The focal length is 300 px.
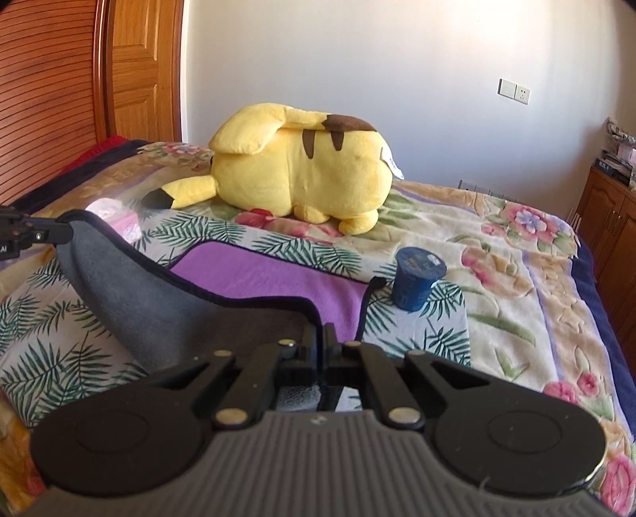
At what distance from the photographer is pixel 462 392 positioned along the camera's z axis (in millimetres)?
61

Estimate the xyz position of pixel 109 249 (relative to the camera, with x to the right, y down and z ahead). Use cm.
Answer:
(-17.2, -0.9, 19.7)

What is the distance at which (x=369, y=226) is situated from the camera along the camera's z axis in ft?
1.871

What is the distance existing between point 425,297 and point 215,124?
177.2cm

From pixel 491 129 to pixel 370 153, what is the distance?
112.0cm

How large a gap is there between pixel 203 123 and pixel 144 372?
71.91 inches

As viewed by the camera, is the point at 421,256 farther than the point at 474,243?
No

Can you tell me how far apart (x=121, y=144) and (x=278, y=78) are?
3.217 ft

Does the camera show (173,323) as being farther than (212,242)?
No

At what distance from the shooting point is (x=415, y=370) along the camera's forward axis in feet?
0.252

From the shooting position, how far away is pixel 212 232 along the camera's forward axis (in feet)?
1.586

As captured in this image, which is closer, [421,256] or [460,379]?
[460,379]

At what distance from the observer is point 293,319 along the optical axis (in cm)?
16.1

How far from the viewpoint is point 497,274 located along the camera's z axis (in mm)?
498

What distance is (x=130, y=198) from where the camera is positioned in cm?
58.5

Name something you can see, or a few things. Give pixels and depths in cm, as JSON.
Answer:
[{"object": "small dark blue cup", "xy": [415, 284], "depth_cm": 34.7}, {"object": "large yellow plush toy", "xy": [302, 175], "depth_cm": 54.5}, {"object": "floral bedspread", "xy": [513, 278], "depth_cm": 48.9}]

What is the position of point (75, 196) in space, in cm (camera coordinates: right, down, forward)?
(-60.7, -16.1, 53.1)

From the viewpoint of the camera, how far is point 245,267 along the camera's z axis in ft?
1.352
